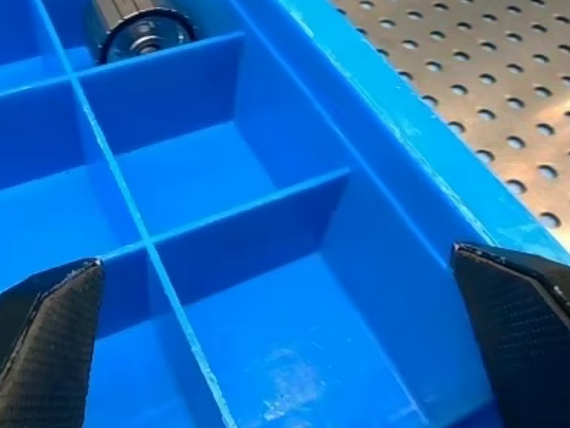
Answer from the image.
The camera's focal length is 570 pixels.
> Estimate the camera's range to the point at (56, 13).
Approximately 19 centimetres.
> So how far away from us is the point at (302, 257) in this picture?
16 centimetres, roughly.
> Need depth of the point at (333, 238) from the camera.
16 centimetres or so.
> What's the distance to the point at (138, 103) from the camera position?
Depth: 17 centimetres.
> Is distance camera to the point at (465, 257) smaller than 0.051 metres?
nope
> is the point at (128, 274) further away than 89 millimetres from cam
yep
